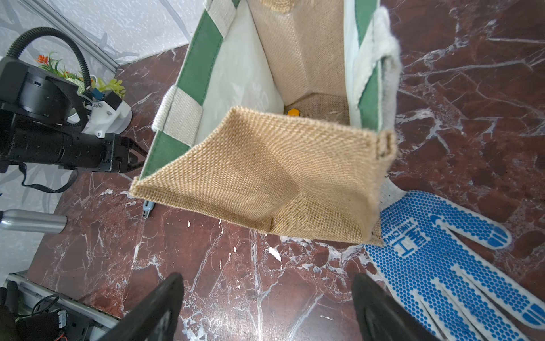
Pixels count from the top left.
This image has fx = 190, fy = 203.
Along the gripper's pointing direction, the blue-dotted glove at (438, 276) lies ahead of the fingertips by 0.095 m.
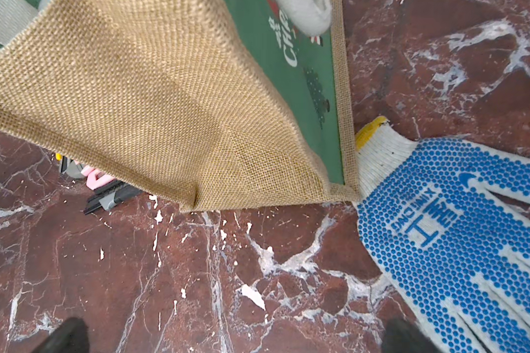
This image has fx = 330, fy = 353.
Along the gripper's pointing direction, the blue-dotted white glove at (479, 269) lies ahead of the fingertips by 0.122 m.
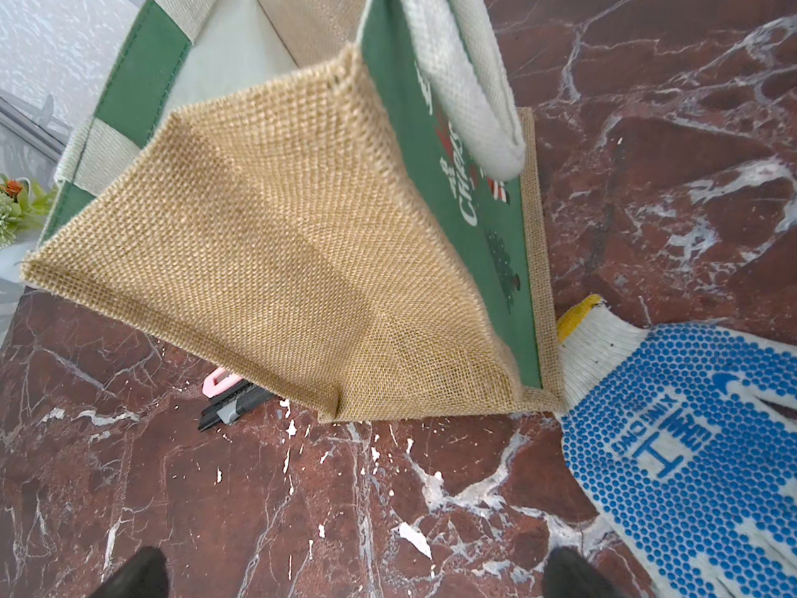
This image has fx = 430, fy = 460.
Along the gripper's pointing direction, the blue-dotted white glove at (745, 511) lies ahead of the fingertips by 0.093 m.
